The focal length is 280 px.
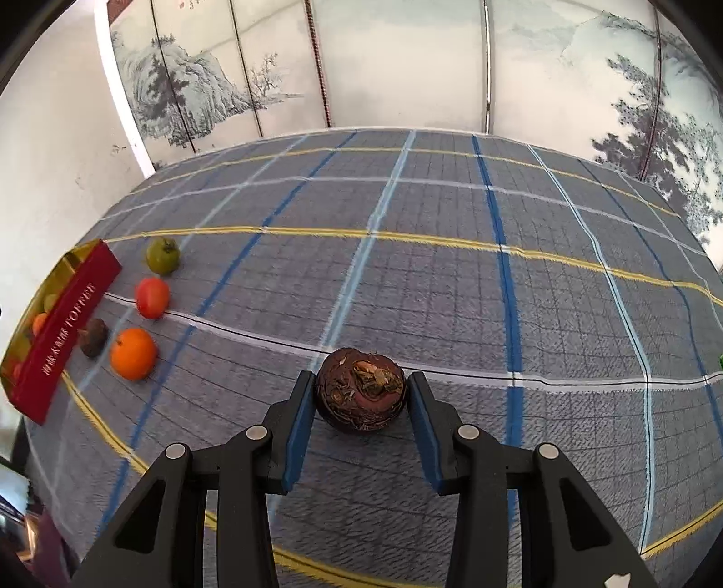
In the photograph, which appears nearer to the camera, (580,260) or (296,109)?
(580,260)

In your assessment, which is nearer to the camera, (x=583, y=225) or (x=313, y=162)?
(x=583, y=225)

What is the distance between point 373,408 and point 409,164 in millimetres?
304

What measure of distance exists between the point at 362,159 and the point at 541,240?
24.6 cm

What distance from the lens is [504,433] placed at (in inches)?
4.26

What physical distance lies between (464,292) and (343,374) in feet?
0.334

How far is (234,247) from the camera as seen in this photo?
0.779 feet

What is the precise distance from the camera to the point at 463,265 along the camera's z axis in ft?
0.617

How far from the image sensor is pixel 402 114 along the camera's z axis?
71.7cm

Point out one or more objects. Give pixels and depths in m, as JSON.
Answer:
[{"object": "bench", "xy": [454, 280], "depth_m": 0.179}]

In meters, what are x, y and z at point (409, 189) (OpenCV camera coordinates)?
(0.049, -0.108, 0.272)

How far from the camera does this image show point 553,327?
143mm

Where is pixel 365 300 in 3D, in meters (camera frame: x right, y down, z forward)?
(0.003, 0.004, 0.176)

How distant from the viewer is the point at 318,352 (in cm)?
15.3

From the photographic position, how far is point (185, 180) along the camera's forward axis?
1.456 feet

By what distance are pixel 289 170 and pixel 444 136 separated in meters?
0.260

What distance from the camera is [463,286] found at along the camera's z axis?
0.571ft

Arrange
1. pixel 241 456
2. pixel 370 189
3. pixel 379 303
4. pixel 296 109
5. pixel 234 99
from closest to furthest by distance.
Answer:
pixel 241 456
pixel 379 303
pixel 370 189
pixel 296 109
pixel 234 99
